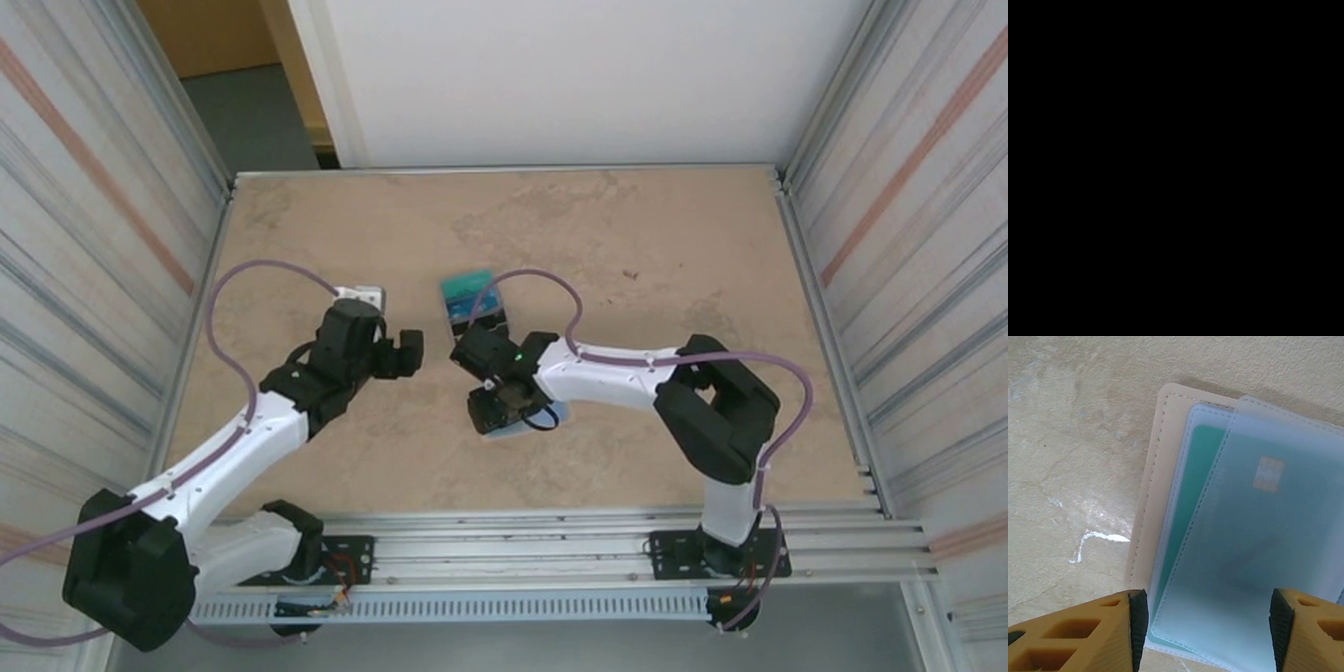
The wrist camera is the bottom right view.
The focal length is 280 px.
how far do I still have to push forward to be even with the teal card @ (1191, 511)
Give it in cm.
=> 1.8 centimeters more.
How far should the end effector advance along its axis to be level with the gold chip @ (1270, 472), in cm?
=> About 1.8 centimeters along the axis.
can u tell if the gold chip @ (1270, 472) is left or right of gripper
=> Right, as far as I can tell.
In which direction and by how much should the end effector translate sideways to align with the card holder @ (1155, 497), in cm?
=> Probably 2.1 centimeters to the left.
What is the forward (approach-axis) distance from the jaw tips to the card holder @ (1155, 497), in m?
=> Approx. 0.028 meters.
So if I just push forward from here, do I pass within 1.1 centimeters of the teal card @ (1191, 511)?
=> no
